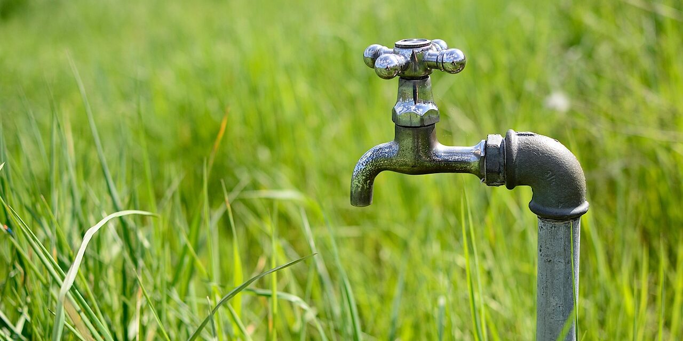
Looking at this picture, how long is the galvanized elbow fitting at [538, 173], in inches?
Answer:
2.4 inches
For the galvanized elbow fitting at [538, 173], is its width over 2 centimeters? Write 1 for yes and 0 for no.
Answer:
1
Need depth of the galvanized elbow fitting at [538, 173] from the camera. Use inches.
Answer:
19.4 inches
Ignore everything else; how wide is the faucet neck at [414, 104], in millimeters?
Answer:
25 millimeters
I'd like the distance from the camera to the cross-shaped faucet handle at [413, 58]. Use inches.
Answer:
19.4 inches
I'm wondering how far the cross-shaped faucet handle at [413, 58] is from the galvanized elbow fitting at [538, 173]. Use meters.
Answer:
0.086 meters
